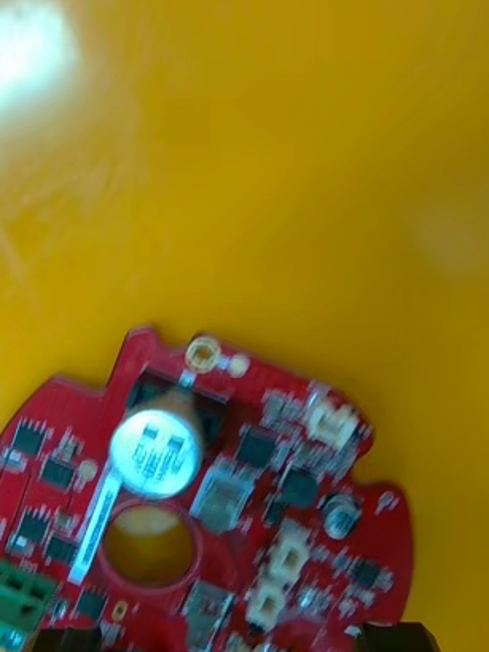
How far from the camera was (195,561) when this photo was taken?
0.127 meters

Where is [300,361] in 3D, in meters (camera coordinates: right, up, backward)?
(0.011, -0.007, -0.127)

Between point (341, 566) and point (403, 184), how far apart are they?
7.8cm

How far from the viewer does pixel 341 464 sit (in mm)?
122

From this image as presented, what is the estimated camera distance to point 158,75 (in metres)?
0.110

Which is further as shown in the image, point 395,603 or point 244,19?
point 395,603

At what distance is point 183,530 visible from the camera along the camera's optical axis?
0.423 feet

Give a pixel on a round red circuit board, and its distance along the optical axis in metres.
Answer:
(190, 525), 0.127 metres

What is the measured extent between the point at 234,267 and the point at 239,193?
1.4 cm

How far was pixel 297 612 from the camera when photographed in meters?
0.130

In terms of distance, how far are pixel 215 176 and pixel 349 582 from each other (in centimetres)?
8.7

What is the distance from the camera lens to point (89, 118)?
4.37 inches

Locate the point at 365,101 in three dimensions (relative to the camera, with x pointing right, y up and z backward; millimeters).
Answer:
(22, 41, -115)

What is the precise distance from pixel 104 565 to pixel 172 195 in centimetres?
7.6

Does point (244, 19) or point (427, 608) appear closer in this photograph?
point (244, 19)

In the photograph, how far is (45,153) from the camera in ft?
0.366

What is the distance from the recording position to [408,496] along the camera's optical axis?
0.452ft

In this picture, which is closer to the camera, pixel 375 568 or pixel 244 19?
pixel 244 19
